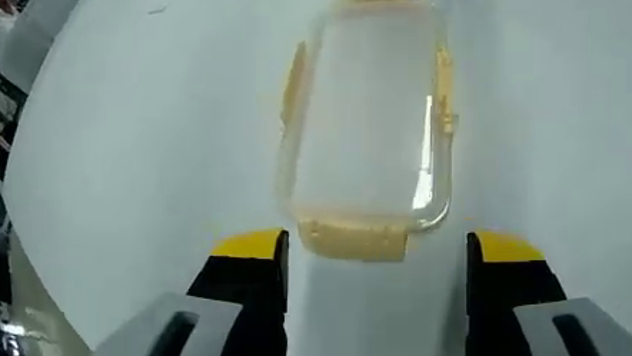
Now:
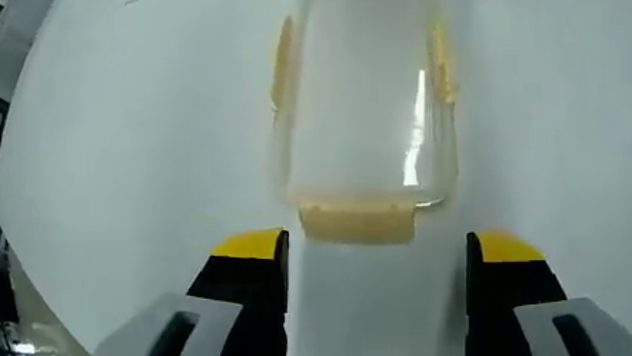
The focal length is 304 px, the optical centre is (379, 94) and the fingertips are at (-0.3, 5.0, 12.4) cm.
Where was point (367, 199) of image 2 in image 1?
[366, 219]
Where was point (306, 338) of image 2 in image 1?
[307, 345]
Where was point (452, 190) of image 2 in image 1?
[447, 214]
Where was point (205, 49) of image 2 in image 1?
[222, 65]
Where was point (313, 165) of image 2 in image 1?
[318, 183]
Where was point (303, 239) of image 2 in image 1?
[304, 251]
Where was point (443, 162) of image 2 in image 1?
[439, 188]
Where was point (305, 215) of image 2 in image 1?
[304, 229]
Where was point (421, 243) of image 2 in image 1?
[416, 259]
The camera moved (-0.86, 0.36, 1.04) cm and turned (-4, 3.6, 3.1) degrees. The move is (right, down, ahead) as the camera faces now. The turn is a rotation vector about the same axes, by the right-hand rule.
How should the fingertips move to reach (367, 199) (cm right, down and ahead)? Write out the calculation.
In image 1: (366, 219)
Lens distortion: small
With the camera's turn undone = (366, 219) rotated by (4, -3.6, -3.1) degrees = (353, 196)
Shift in x = 353 - 367 = -14 px
Pixels from centre = 353 - 379 = -26 px
Depth = (focal length * move right - pixels from centre * move ahead) / shift = (304 * (-0.86) - (-26) * 1.04) / (-14) = (-261.44 - (-27.04)) / (-14) = -234.4 / (-14) = 16.7 cm
Right of the camera: about -0.6 cm
Down from the camera: about 6.1 cm
Offset = (right, down, depth) - fingertips = (-0.6, 6.1, 16.7) - (-0.3, 5.0, 12.4) = (-0.3, 1.1, 4.3) cm
Would closing now pinch that exact spot? no
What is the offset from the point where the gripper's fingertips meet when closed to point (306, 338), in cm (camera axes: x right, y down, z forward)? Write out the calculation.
In image 1: (307, 345)
Lens distortion: too large to triangulate
Depth by eye: about 13.2 cm
Right of the camera: about -4.3 cm
Down from the camera: about 14.4 cm
Offset = (right, down, depth) - fingertips = (-4.3, 14.4, 13.2) - (-0.3, 5.0, 12.4) = (-4.0, 9.4, 0.8) cm
Would closing now pinch that exact spot? no
